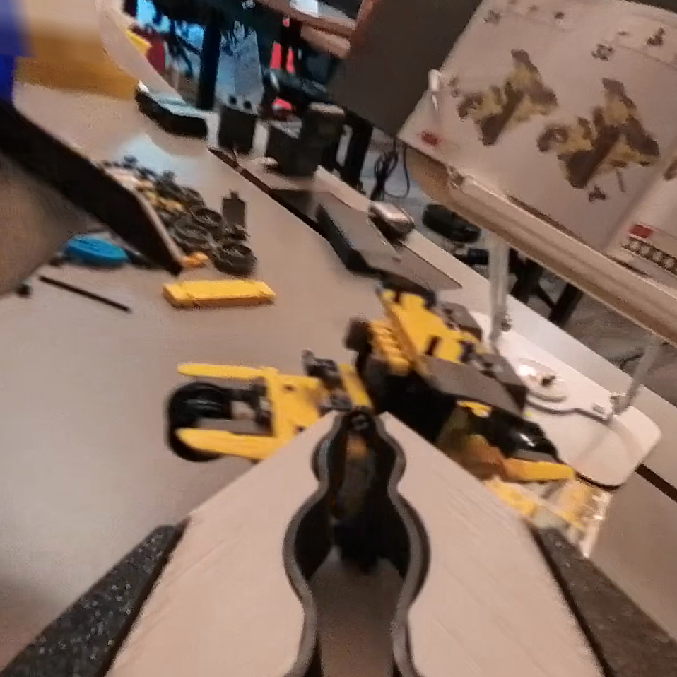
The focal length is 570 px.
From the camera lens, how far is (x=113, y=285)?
0.455m

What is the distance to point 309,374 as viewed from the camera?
0.882ft

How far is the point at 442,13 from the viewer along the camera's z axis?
0.491 metres

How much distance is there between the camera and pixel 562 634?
2.66 inches

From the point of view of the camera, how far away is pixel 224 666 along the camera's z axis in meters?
0.065

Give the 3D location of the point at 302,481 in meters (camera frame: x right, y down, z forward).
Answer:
(-0.007, 0.028, 0.104)

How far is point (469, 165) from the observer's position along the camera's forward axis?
1.448ft

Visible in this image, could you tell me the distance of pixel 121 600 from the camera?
76 millimetres

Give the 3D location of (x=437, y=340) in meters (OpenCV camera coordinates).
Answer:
(0.042, 0.004, 0.247)

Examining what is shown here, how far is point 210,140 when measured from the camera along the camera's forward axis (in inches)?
33.97

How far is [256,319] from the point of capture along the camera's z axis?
1.559 ft

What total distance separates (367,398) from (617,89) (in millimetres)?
276

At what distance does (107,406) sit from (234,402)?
0.376ft

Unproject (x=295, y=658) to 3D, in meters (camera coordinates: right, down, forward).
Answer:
(-0.006, 0.041, 0.065)
